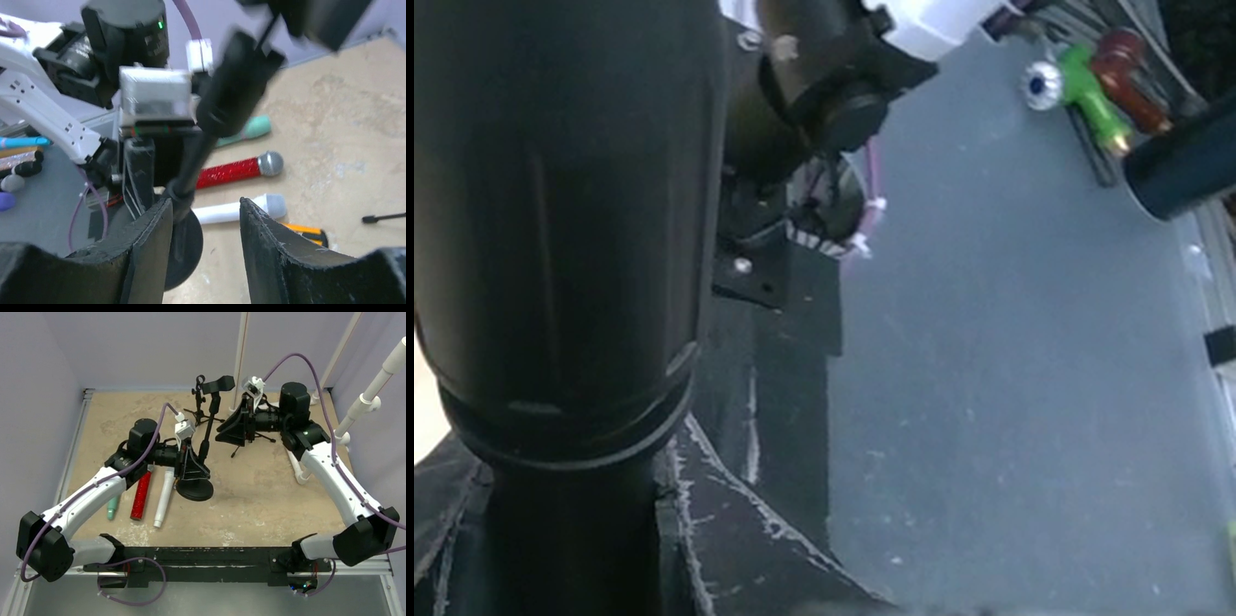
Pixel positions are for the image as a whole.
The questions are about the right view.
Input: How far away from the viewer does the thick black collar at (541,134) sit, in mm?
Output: 51
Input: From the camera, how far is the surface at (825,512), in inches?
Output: 19.7
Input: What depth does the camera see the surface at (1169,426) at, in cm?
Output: 75.5
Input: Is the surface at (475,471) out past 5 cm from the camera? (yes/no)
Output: yes
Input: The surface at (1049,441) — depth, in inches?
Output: 25.7
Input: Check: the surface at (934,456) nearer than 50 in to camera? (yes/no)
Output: yes
